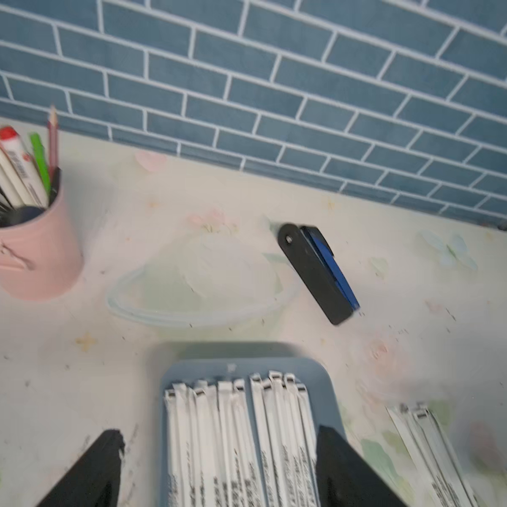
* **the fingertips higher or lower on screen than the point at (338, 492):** Higher.
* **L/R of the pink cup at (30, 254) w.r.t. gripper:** Left.
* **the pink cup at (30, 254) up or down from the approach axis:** Down.
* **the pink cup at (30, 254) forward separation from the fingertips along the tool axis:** 18.8 cm.
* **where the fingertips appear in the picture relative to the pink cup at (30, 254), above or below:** Below.
